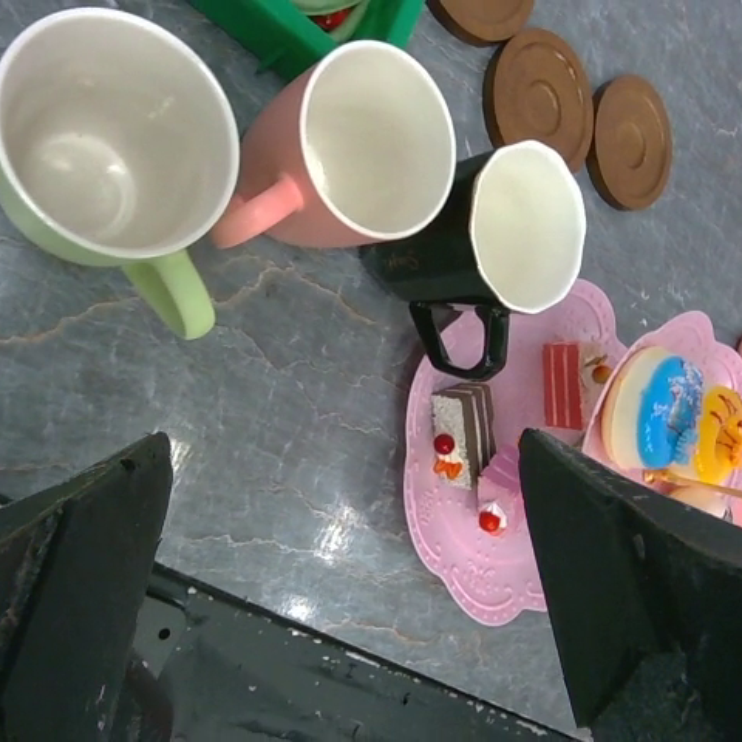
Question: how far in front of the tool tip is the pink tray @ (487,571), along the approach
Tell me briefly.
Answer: 3.8 in in the pointing direction.

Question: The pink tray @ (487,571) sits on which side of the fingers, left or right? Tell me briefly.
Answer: My answer: right.

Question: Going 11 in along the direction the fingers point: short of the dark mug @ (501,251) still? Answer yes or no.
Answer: no

